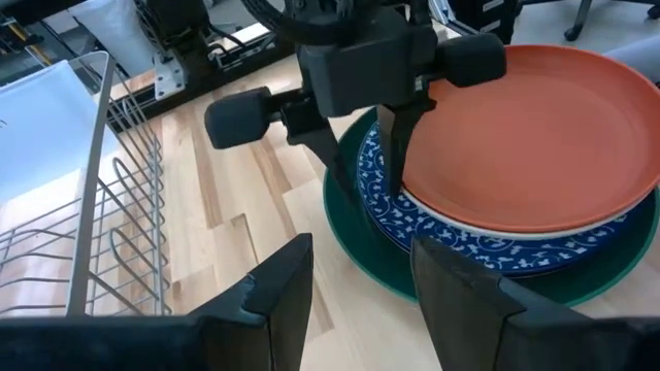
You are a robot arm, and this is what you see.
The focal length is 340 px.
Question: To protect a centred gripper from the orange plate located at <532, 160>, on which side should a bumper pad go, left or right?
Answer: right

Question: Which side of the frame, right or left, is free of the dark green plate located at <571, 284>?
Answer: left

